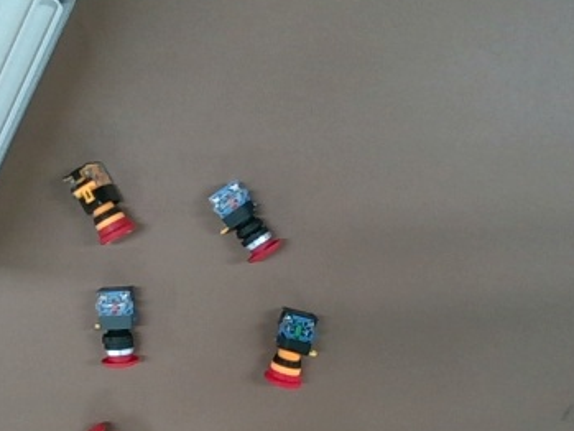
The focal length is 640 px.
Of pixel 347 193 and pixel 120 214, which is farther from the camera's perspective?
pixel 347 193

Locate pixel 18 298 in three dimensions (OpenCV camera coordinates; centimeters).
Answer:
(-27.3, 8.4, 61.7)

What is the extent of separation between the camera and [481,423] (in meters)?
0.682

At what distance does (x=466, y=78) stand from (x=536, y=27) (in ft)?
0.261

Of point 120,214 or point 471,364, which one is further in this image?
point 471,364

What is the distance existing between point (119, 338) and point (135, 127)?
207 millimetres

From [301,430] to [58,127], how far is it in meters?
0.396

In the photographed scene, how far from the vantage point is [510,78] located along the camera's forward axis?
654 mm

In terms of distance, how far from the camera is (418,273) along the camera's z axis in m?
0.661

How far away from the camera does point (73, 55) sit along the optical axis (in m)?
0.605

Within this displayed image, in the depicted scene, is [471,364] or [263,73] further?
[471,364]

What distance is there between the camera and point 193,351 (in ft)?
2.105

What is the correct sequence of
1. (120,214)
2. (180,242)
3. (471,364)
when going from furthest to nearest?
(471,364)
(180,242)
(120,214)

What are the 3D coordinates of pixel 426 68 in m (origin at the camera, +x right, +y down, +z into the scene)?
(0.131, -0.139, 0.644)

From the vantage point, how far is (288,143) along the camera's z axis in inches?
25.01

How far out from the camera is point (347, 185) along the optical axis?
0.645m

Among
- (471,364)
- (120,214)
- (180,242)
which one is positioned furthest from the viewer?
(471,364)

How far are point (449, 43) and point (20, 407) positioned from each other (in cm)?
56.3

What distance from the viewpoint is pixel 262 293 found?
64.4cm

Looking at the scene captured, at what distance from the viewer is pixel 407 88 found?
644mm

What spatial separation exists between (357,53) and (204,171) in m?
0.184

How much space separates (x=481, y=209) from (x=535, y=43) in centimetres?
16.3

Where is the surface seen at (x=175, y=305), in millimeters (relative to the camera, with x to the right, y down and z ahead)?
(-114, 91, 636)
